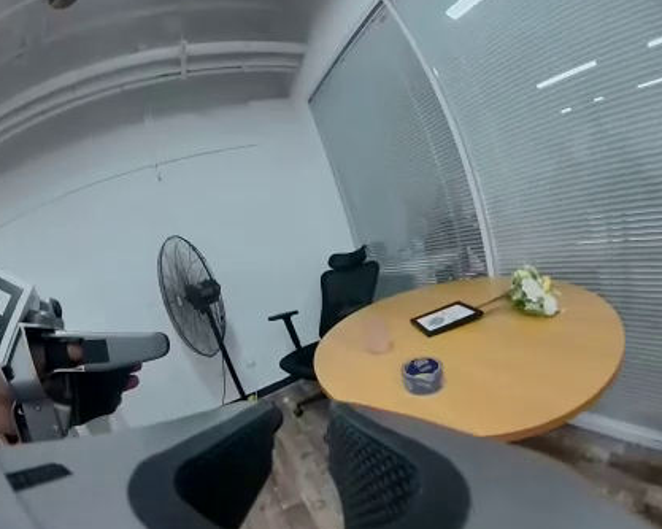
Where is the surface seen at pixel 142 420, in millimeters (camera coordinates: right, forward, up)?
(-1450, 1291, -1206)

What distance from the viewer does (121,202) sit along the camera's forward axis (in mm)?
1405

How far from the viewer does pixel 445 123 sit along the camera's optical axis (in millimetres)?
1082

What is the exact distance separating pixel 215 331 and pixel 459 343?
53.02 inches

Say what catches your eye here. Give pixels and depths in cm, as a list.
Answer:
- tape (423, 374): 48.3 cm

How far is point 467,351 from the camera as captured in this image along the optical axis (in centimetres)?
56.0

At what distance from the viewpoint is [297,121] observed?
6.808 feet

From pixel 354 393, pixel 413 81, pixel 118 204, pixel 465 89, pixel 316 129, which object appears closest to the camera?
pixel 354 393

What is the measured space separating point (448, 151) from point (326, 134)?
3.670 ft

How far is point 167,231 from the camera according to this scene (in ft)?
5.085

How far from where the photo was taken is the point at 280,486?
91.0 centimetres

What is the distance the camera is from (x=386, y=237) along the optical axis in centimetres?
169.9

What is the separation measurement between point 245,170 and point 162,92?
3.592 feet

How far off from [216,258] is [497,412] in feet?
5.958

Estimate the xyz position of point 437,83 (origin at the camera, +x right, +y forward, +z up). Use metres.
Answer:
(0.539, 1.011, 0.890)

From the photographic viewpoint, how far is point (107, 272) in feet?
4.329

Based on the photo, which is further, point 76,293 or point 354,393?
point 76,293
